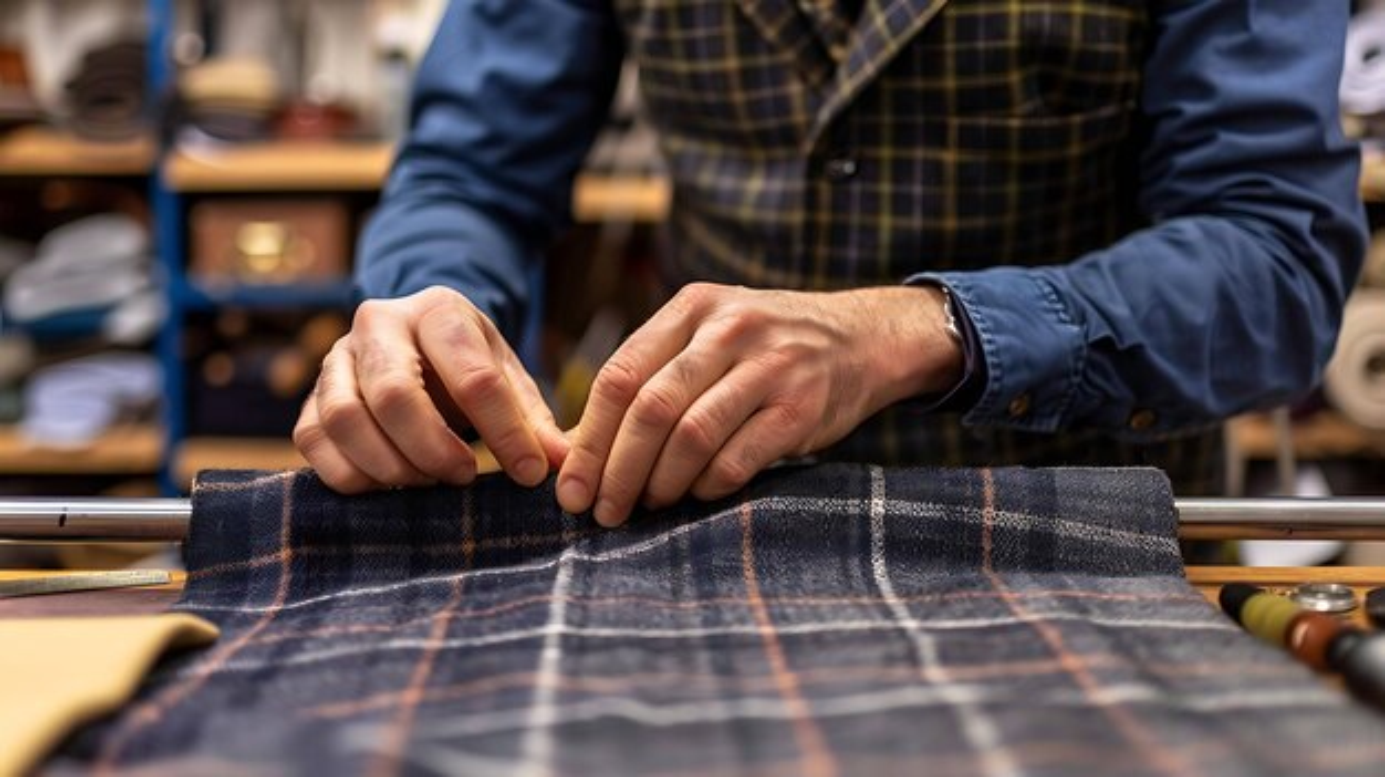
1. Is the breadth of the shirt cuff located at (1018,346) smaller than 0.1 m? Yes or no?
Yes
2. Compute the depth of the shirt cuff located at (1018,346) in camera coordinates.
0.956 m
